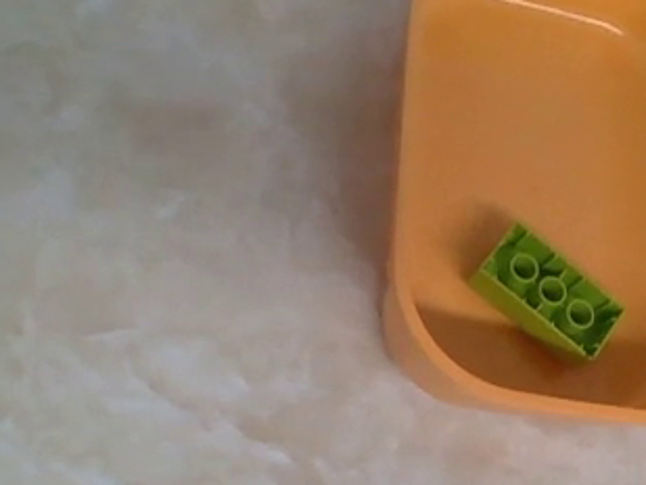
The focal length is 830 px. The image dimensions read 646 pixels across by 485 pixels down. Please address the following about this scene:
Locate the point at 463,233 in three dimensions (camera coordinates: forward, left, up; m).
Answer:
(0.384, -0.066, 0.004)

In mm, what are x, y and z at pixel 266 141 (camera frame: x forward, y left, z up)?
(387, 25, 45)

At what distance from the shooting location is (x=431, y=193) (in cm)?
38.9

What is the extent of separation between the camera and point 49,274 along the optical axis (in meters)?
0.35

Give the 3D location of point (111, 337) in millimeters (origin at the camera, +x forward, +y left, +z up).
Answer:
(340, 85, -39)

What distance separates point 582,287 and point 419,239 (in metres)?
0.08

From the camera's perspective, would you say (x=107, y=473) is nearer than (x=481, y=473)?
Yes

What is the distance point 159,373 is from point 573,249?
0.661 ft

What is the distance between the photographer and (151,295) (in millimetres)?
350

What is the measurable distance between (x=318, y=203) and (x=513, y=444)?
139 millimetres

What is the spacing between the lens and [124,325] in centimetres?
34.3

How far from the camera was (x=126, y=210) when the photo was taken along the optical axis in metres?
0.36

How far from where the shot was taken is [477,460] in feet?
1.14

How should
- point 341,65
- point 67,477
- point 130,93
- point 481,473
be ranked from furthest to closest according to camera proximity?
point 341,65 > point 130,93 > point 481,473 > point 67,477

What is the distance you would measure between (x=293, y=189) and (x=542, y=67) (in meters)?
0.15

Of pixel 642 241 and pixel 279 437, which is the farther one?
pixel 642 241

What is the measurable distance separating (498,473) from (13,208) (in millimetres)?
234

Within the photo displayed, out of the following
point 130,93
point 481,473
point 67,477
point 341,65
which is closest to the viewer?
point 67,477

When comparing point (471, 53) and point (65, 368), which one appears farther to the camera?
point (471, 53)

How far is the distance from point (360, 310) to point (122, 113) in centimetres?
13.7

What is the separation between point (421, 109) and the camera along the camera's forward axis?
40.4 cm

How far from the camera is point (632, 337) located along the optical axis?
0.38 m

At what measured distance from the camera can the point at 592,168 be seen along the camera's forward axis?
0.41m
